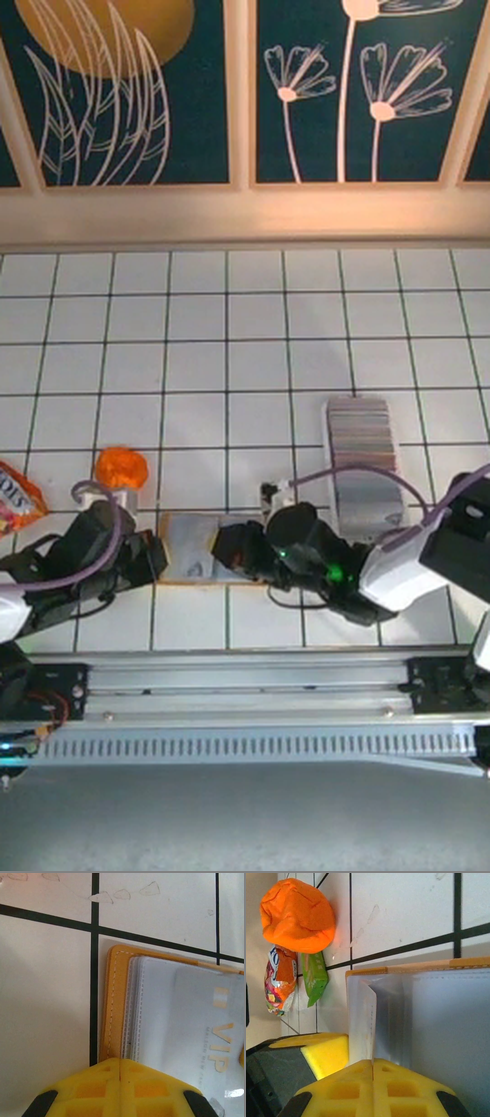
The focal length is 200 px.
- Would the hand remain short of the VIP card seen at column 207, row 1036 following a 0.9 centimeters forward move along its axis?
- Yep
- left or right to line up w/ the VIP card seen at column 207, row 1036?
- Right
